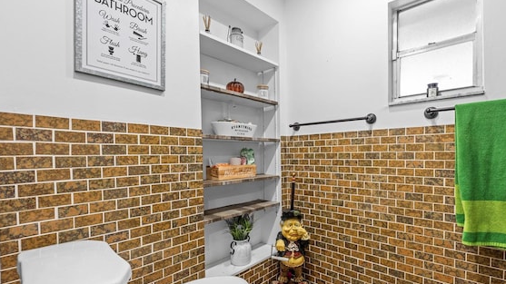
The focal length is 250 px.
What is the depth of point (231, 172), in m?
1.943
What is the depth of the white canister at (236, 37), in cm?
199.6
